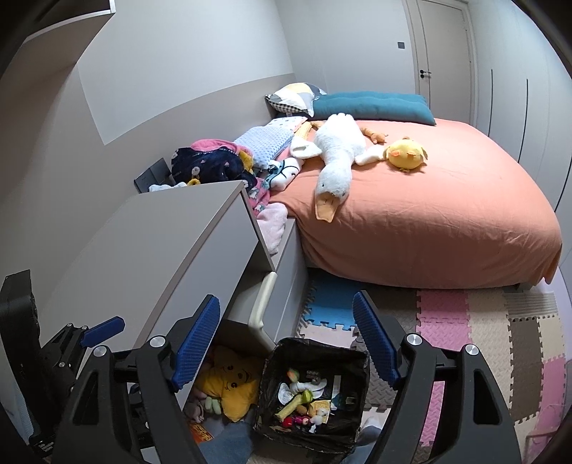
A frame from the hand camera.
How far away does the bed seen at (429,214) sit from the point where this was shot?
69.9 cm

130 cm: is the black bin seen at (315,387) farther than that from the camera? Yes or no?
no

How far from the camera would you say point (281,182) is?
90.1 cm

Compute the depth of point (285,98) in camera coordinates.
157.4 cm

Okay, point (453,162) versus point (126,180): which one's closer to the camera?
point (126,180)

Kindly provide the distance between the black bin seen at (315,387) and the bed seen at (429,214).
79.4 cm

